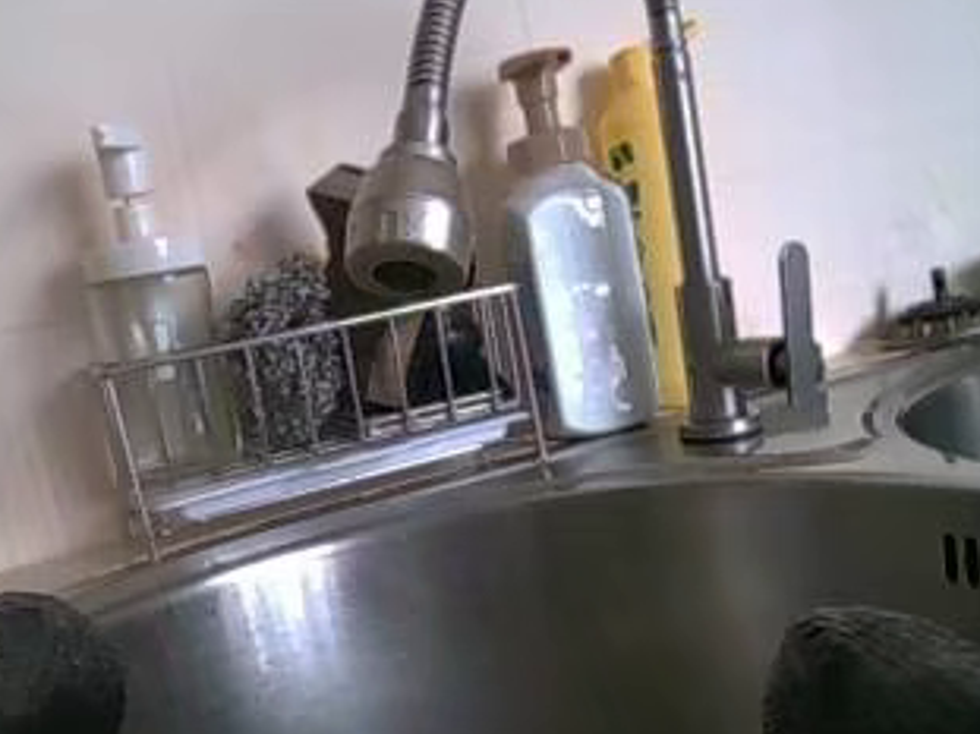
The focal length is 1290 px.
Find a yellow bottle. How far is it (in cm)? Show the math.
Pixel: (625, 133)
Opposite edges: (615, 54), (665, 407)
Size in the image = sqrt((665 - 615)**2 + (407 - 54)**2) = 357 px
True size ~ 17.8 cm
Distance = focal length * true size / size in the image = 1290 * 17.8 / 357 = 64.3 cm
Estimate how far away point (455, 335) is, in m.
0.587
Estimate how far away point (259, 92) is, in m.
0.605
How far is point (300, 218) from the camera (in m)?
0.617
